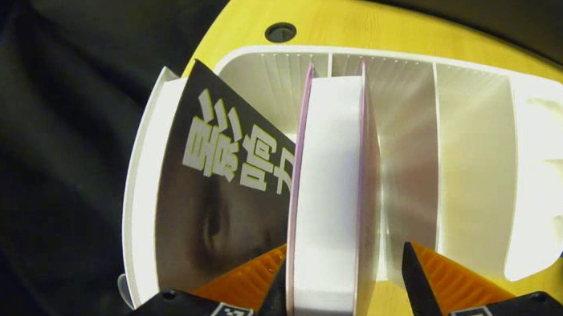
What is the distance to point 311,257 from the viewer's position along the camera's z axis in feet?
0.319

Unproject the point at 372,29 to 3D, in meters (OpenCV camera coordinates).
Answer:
(0.150, -0.267, 0.390)

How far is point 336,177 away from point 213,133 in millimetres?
74

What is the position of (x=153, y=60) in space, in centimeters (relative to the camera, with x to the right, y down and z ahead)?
(-34.2, -25.9, 55.0)

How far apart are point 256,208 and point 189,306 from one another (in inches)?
4.20

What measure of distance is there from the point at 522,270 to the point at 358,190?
22.9 cm

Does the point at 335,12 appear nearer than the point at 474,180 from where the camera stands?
No

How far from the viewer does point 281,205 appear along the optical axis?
0.219 meters

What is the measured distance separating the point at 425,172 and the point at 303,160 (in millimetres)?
137

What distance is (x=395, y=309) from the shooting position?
0.934 ft

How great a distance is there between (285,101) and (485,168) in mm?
222

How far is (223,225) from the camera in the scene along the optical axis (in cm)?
14.2

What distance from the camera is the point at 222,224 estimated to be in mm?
142

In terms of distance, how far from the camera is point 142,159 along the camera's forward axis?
0.114 meters

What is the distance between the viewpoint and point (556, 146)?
0.138 metres

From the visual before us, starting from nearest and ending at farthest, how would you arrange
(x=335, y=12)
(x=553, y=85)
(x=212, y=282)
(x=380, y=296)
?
(x=212, y=282) < (x=553, y=85) < (x=380, y=296) < (x=335, y=12)

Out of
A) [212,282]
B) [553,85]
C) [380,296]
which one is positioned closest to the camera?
[212,282]

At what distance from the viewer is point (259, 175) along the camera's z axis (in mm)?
186

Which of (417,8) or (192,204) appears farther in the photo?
(417,8)

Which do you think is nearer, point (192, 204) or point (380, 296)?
point (192, 204)

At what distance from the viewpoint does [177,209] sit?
0.111m

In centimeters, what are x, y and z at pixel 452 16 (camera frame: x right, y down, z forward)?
(30.4, -31.3, 33.7)

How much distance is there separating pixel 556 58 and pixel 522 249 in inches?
22.16
